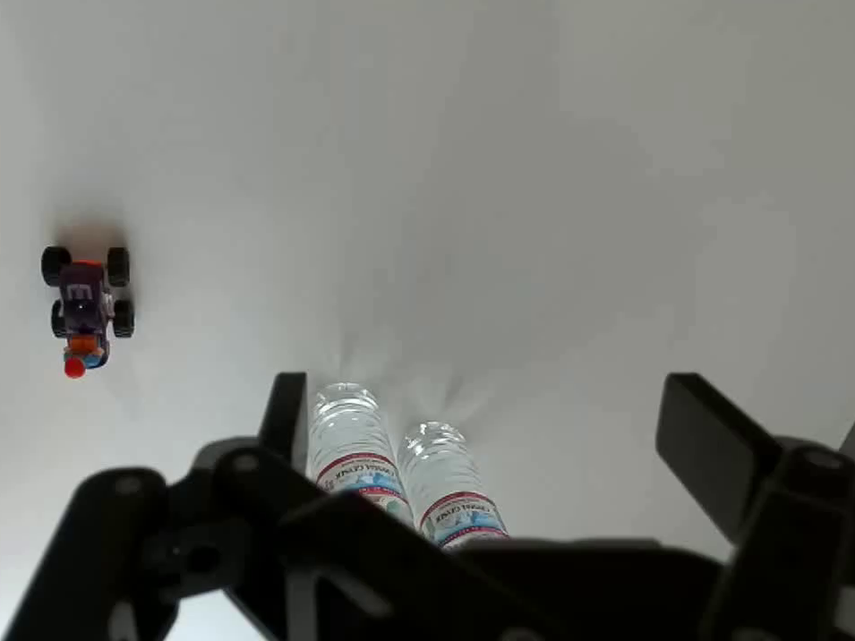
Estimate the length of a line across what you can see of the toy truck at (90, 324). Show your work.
True size ≈ 7.3 cm
Edge pixels: (84, 259), (94, 368)
Apparent size = √((94 − 84)² + (368 − 259)²) = 109 px
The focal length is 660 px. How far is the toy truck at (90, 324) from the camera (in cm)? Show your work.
Distance = focal length × true size / apparent size = 660 × 7.3 / 109 = 44.2 cm
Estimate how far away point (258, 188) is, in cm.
46.3
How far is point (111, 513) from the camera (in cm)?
10.0
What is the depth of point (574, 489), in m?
0.653
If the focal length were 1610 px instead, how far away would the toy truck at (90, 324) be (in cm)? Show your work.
Distance = focal length × true size / apparent size = 1610 × 7.3 / 109 = 107.8 cm
